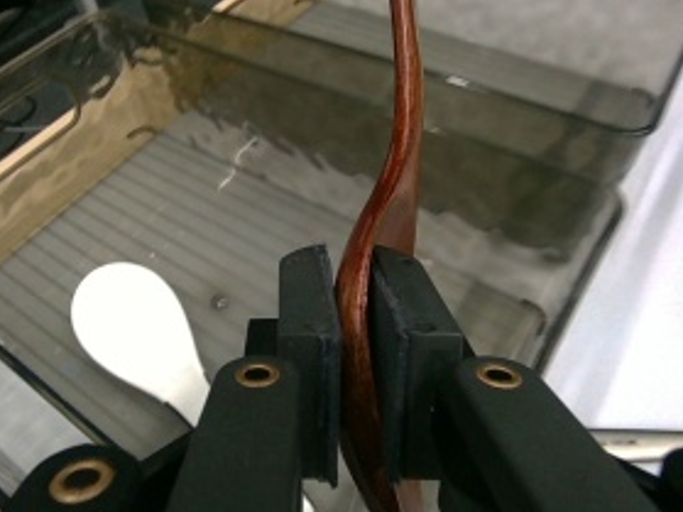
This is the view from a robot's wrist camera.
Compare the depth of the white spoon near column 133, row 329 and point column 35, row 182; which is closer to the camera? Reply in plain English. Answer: It's the white spoon near column 133, row 329.
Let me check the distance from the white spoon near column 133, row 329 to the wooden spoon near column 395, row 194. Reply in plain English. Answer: About 154mm, straight-line.
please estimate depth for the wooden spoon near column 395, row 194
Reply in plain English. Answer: Approximately 106mm.
